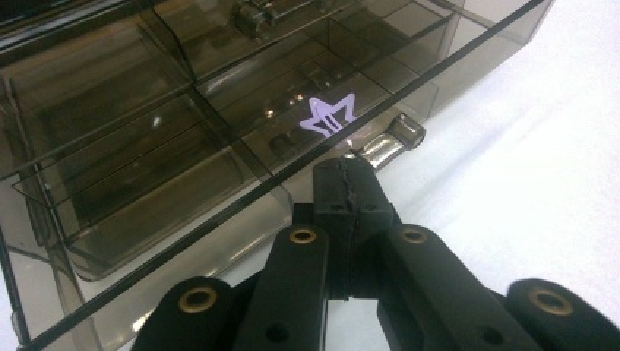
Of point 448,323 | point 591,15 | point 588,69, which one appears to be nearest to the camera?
point 448,323

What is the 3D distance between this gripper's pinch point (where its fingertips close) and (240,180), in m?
0.07

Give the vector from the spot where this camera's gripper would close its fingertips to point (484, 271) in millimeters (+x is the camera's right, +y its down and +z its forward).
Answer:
(67, 34, 25)

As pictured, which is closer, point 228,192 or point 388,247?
point 388,247

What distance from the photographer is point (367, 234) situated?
0.08m

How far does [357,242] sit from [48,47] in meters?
0.09

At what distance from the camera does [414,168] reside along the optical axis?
0.550ft

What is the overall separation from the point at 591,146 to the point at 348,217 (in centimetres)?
17.0

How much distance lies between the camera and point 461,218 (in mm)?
152

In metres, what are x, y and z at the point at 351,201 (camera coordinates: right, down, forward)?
(0.011, 0.006, 0.081)

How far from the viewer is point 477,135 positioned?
17.6cm

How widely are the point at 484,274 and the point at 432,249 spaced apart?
0.295 feet

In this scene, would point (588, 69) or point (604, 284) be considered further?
point (588, 69)

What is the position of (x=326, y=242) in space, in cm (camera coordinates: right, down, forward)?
(0.4, 1.5, 7.0)

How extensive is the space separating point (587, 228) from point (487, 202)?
0.142 feet

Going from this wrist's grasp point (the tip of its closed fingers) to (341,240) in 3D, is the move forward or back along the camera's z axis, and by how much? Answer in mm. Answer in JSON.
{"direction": "back", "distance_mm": 35}

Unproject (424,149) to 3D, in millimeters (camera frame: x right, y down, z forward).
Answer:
(63, -14, 173)

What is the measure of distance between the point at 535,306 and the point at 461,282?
12mm

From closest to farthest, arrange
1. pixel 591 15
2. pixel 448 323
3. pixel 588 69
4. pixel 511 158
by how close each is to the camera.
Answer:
pixel 448 323, pixel 511 158, pixel 588 69, pixel 591 15

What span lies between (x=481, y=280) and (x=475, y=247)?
0.01m

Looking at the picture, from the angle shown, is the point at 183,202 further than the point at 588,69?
No

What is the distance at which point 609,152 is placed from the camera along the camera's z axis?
16.5cm

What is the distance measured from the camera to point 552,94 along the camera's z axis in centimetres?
18.9

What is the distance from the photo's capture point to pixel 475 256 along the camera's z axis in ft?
0.47

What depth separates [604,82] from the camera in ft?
0.63

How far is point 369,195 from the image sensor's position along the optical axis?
0.273 feet

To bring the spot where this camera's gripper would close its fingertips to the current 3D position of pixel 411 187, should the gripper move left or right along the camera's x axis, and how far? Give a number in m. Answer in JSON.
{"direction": "right", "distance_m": 0.042}
